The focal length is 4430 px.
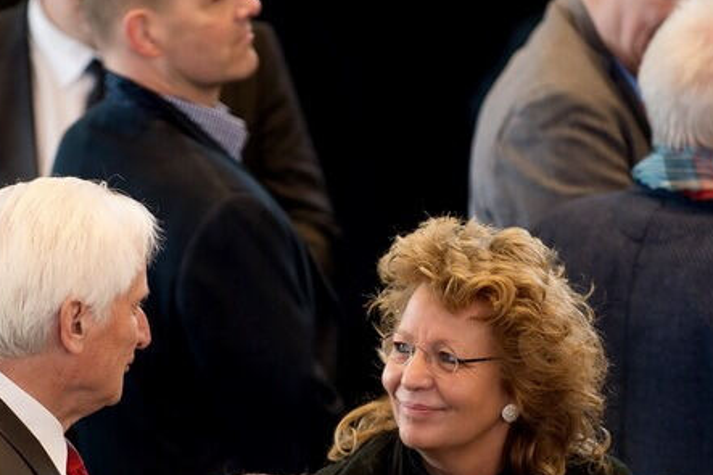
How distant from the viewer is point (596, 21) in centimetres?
990

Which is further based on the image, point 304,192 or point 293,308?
point 304,192

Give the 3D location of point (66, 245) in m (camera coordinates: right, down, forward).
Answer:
(-0.44, 0.01, 6.69)

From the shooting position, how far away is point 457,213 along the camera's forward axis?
12264 mm

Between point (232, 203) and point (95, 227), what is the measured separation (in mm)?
1853

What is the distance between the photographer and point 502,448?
7289mm

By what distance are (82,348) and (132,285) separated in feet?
0.66

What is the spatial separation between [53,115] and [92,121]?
1377 mm

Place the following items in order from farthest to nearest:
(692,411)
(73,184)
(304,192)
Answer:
(304,192)
(692,411)
(73,184)

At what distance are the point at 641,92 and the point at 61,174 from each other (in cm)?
119

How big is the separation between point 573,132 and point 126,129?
113 cm

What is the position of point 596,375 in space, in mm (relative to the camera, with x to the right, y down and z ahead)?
(400, 231, 7393)

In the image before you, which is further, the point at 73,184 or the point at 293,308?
the point at 293,308

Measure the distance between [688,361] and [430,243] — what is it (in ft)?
3.30

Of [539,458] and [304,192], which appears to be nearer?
[539,458]

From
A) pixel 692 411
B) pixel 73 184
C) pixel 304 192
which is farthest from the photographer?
pixel 304 192

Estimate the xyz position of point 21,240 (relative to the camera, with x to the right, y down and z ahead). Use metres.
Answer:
(-0.51, 0.00, 6.70)

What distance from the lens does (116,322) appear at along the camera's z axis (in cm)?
684

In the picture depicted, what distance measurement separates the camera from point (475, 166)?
9921 millimetres

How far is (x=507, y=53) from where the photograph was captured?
1225cm

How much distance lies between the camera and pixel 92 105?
10.1m

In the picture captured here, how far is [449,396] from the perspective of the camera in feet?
23.3

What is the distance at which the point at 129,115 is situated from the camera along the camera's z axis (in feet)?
29.1
